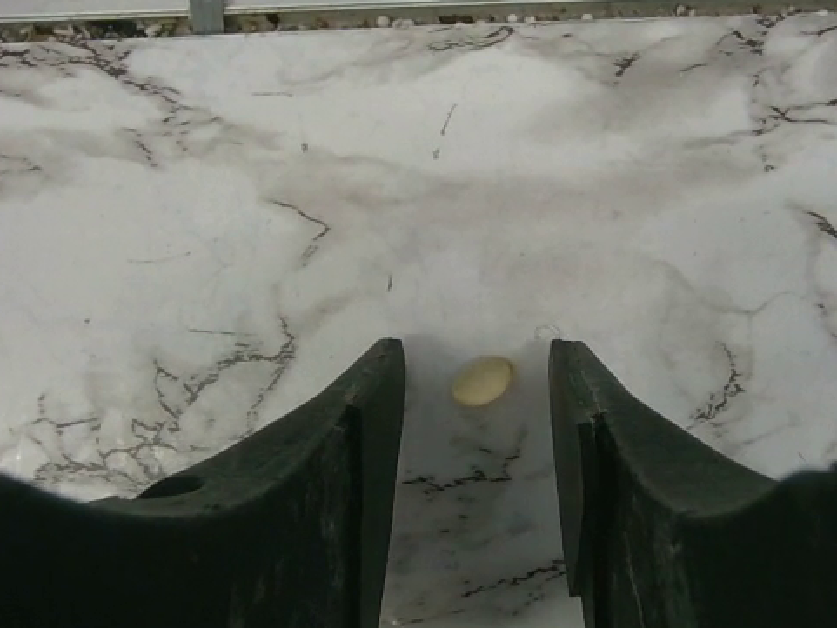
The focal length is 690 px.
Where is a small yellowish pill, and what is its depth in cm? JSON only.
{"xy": [484, 378], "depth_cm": 15.5}
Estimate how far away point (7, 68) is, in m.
0.155
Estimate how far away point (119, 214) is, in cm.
15.2
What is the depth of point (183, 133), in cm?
15.7
